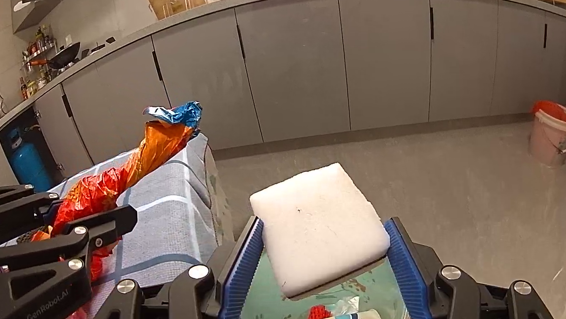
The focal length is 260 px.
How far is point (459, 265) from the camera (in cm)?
65.3
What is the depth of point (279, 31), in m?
0.965
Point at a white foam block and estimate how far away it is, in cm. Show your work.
Pixel: (322, 231)
Edge pixels: (266, 249), (370, 203)
Apparent size = √((370 - 266)² + (249 - 203)²) = 114 px
True size ≈ 5.3 cm
Distance = focal length · true size / apparent size = 260 · 5.3 / 114 = 12.1 cm
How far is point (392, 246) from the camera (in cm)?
10.4
